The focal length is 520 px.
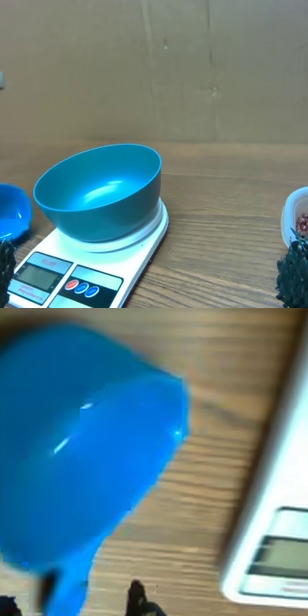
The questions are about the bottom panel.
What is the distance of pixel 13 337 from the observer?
0.207 meters

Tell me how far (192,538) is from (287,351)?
0.330ft

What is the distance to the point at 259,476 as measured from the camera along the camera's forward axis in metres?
0.247

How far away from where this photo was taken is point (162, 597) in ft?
0.917

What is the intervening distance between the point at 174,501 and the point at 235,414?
0.051 meters

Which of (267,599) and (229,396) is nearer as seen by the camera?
(229,396)

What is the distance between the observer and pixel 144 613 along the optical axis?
86mm

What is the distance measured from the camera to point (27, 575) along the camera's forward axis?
0.255m

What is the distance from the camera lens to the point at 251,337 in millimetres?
231

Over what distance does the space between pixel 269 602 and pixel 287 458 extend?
0.085 metres

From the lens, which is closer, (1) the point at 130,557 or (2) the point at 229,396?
(2) the point at 229,396

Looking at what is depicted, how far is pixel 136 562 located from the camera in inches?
10.50

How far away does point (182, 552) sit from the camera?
0.888 ft

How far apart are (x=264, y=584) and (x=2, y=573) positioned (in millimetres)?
130

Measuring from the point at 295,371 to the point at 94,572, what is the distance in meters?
0.135

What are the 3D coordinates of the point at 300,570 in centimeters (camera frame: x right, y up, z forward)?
(7.1, -5.3, 27.0)

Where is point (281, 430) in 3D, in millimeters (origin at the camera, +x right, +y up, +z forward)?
(54, 14, 234)

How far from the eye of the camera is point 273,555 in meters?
0.261

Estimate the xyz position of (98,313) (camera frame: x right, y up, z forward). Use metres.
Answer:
(-0.023, 0.061, 0.211)

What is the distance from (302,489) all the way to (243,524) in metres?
0.032
